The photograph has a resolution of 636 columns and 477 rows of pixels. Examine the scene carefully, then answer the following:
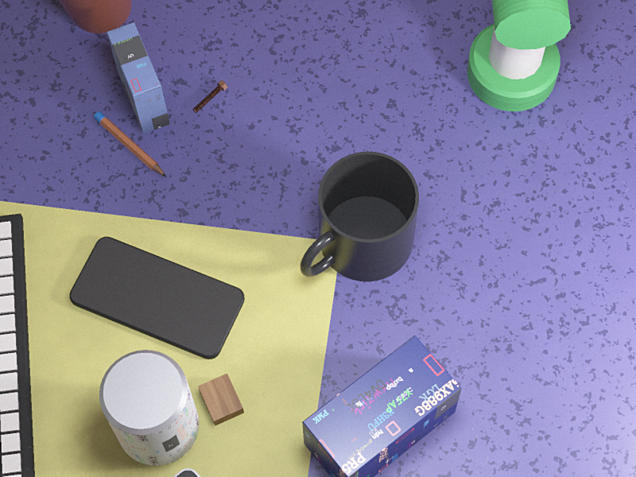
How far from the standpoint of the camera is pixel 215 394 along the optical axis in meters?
1.232

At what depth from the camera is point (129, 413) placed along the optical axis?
112.7 cm

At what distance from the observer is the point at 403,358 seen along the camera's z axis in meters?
1.183

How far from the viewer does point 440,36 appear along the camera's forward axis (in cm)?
139.9

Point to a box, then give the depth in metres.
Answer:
(381, 413), 1.163 metres

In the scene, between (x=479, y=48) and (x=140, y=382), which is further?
(x=479, y=48)

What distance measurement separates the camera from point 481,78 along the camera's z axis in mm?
1340

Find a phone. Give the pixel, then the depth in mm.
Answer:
(157, 297), 1278 mm

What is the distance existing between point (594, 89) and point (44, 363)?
60.3 centimetres

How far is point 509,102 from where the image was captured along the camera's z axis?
1.343m

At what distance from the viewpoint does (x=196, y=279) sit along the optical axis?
4.215ft

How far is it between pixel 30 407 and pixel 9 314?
91 mm

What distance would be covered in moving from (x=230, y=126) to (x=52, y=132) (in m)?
0.177

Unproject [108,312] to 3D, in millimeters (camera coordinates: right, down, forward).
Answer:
(-195, 69, 1272)

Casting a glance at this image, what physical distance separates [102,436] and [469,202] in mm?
412

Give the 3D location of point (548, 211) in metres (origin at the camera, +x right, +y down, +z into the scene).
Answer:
(0.222, -0.026, 1.318)

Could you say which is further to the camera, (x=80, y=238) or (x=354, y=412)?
(x=80, y=238)

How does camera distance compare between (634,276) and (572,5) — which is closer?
(634,276)

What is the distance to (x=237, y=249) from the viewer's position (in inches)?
51.40
